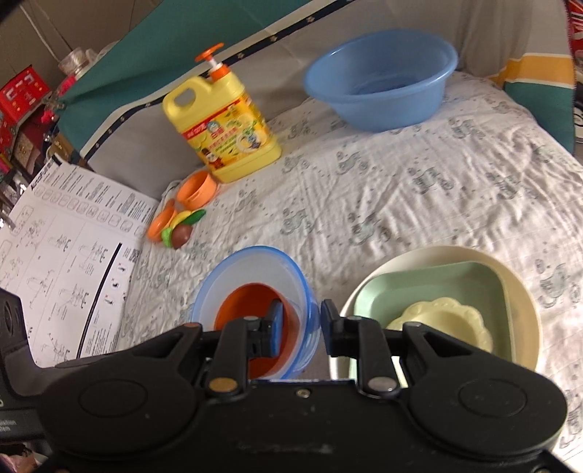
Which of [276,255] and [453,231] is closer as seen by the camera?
[276,255]

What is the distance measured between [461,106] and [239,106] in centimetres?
38.6

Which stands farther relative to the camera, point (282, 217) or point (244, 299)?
point (282, 217)

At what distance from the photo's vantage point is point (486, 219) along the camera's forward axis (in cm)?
24.5

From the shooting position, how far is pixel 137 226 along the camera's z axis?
0.69 m

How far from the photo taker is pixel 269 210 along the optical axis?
428 millimetres

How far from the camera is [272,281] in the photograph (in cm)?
15.9

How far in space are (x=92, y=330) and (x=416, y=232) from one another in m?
0.67

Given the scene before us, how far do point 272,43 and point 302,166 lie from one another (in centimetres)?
30.9

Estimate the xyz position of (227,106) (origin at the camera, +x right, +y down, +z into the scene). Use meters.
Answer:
(-0.129, -0.232, 0.414)

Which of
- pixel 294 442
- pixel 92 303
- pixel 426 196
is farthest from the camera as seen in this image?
pixel 92 303

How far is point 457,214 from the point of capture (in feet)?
0.88

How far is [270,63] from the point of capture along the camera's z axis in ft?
1.69

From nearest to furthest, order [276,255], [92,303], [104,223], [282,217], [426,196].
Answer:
[276,255]
[426,196]
[282,217]
[92,303]
[104,223]

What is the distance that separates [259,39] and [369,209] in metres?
0.45

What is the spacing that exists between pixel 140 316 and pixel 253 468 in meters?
0.52

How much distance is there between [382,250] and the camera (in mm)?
293

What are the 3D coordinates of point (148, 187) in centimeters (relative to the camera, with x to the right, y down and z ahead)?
(-48.8, -16.6, 75.1)

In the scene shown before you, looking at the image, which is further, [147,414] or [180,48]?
[180,48]

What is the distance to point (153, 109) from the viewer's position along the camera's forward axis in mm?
557

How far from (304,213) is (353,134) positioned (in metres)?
0.17

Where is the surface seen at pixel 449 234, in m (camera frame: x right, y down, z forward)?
(0.158, -0.007, 0.260)

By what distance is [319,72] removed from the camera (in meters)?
0.45
